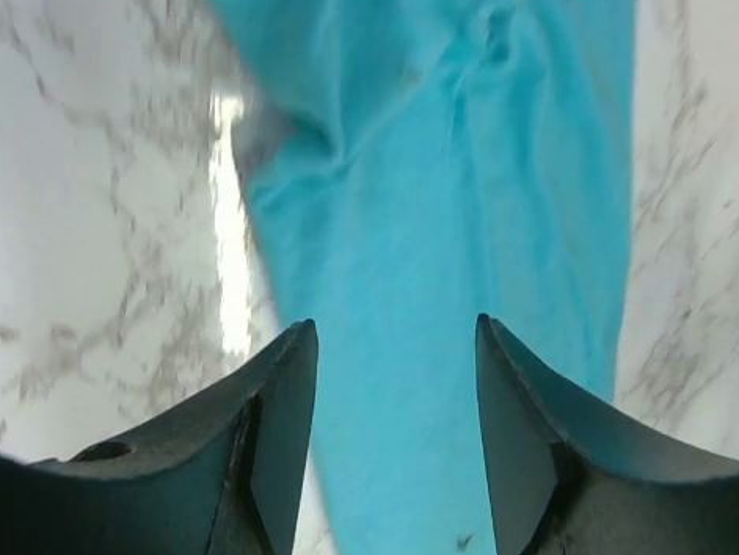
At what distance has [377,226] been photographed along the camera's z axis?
25.4cm

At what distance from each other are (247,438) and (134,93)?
152 millimetres

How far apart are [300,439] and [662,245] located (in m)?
0.323

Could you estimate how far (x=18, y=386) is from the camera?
220 mm

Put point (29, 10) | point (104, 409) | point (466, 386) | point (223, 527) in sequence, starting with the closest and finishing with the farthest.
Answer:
point (223, 527) < point (29, 10) < point (104, 409) < point (466, 386)

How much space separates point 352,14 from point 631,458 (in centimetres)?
18.5

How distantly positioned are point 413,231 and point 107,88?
0.130m

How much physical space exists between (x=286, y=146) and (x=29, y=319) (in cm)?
10.5

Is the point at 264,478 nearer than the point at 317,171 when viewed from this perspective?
Yes

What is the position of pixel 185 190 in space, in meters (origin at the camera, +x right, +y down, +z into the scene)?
(-0.065, -0.031, 0.220)

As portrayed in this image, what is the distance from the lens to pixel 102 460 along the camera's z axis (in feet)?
0.228

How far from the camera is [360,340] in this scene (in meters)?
0.278

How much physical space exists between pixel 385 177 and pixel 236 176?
0.059 m

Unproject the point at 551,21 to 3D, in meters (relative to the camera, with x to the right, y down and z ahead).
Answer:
(0.079, -0.111, 0.258)

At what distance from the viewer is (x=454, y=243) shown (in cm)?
28.1

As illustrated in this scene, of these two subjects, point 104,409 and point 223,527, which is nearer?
point 223,527

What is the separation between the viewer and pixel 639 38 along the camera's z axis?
0.295m

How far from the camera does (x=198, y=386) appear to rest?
0.255 m

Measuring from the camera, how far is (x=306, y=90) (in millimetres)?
217

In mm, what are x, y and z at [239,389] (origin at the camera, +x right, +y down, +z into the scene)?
(-21, 18, 100)

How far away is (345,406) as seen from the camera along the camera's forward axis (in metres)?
0.292

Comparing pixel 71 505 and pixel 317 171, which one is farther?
pixel 317 171

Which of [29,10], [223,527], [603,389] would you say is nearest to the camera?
[223,527]
